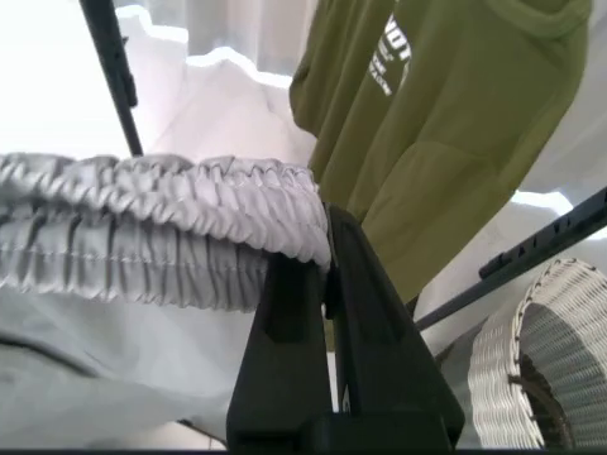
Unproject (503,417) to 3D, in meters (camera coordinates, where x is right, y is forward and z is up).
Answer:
(0.311, 0.643, -0.296)

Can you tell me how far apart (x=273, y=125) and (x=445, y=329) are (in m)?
0.822

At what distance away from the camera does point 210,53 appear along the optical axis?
141.8 centimetres

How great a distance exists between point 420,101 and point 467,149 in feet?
0.273

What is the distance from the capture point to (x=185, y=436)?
0.695 metres

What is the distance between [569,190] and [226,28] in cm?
123.6

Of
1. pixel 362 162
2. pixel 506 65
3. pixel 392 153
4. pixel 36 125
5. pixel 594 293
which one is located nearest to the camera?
pixel 506 65

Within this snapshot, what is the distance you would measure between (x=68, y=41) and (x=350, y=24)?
127.9cm

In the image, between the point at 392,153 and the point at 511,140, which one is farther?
the point at 392,153

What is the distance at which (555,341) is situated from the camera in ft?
2.999

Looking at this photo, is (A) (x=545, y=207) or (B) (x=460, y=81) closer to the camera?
(B) (x=460, y=81)

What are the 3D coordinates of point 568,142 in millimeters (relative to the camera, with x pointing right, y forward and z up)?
(759, 1193, 245)

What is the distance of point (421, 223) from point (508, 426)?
0.437 metres

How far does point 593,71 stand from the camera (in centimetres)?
100.0

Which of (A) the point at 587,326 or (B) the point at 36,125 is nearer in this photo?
(A) the point at 587,326

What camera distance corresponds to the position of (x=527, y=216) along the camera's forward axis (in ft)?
4.551

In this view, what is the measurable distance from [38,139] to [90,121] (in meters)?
0.157

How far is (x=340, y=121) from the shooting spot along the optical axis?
58.2 centimetres

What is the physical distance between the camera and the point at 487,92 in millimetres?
305

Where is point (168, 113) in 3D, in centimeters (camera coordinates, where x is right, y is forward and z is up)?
(-44.1, 131.2, 37.5)

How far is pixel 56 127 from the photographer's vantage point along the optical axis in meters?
1.208

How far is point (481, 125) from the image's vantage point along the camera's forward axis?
1.037 feet

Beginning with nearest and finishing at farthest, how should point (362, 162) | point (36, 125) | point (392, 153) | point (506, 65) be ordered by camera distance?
point (506, 65) → point (392, 153) → point (362, 162) → point (36, 125)
